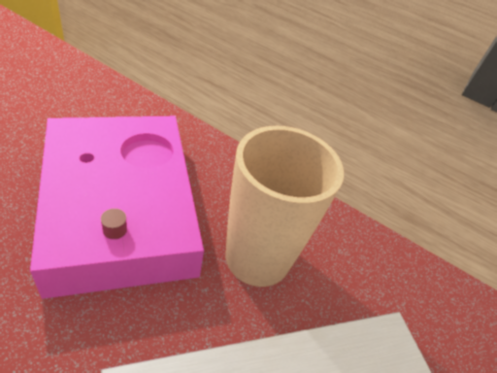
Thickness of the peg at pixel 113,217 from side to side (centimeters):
2
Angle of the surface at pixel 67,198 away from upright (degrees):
90
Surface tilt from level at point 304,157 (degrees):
87
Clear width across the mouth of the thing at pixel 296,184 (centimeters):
7
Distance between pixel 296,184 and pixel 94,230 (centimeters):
18
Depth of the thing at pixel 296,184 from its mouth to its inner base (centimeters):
13
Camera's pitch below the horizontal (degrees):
46
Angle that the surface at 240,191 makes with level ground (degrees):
87
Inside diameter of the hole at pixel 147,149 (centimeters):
5
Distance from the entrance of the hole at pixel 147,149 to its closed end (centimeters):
1
